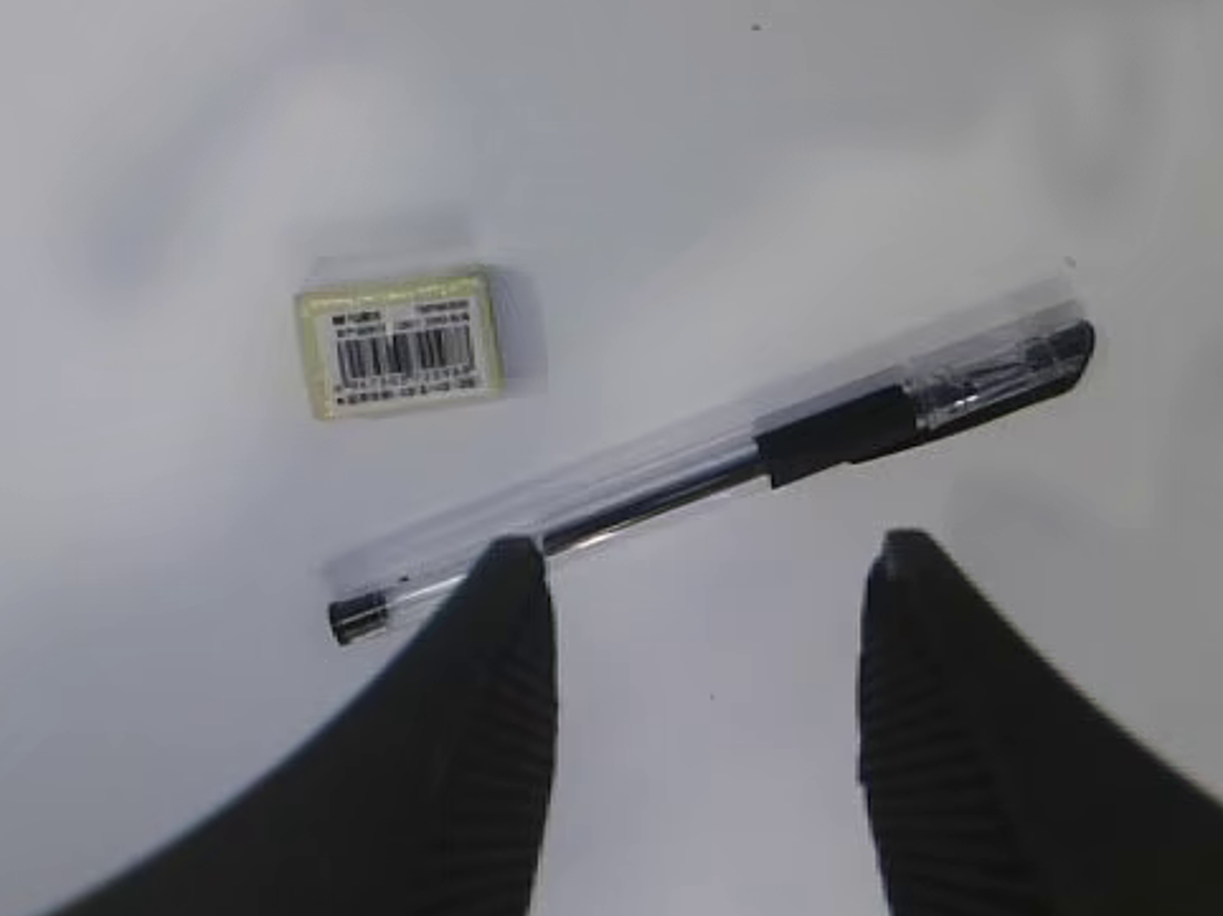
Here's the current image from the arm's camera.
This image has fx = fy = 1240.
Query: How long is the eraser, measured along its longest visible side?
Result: It's 32 mm long.
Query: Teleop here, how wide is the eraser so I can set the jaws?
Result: Looks like 22 mm.
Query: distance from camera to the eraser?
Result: Roughly 212 mm from the viewpoint.
